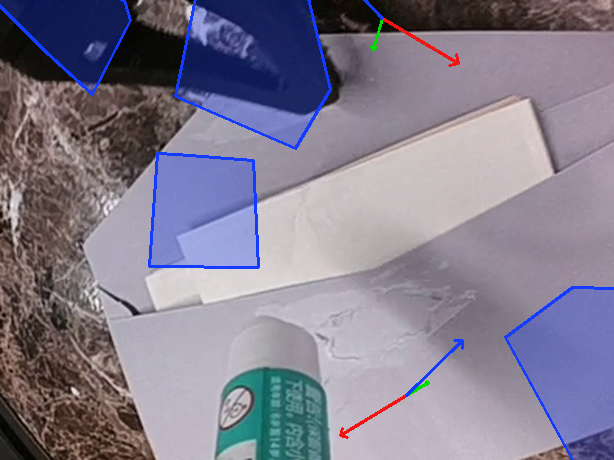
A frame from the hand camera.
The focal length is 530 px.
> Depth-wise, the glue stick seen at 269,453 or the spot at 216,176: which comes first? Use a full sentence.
Checking the glue stick seen at 269,453 against the spot at 216,176, the one with less depth is the glue stick seen at 269,453.
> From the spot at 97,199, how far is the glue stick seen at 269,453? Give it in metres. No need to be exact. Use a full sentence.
The Euclidean distance from the spot at 97,199 to the glue stick seen at 269,453 measures 0.16 meters.
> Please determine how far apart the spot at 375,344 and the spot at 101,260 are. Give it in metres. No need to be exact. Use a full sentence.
Measured point to point, the spot at 375,344 and the spot at 101,260 are 0.12 meters apart.
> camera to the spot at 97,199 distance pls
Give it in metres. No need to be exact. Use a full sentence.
Seen from the camera, the spot at 97,199 lies at a depth of 0.21 meters.
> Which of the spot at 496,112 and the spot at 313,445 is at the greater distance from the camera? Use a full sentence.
For the spot at 496,112 versus the spot at 313,445, the deeper object is the spot at 496,112.
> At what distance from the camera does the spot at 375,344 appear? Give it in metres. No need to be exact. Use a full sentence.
In this image, the depth of the spot at 375,344 is roughly 0.18 meters.
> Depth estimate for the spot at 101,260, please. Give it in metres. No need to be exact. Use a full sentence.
The distance from the camera to the spot at 101,260 comes out to 0.21 meters.
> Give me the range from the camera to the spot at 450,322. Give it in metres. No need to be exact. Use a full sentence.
In this image, the depth of the spot at 450,322 is roughly 0.17 meters.
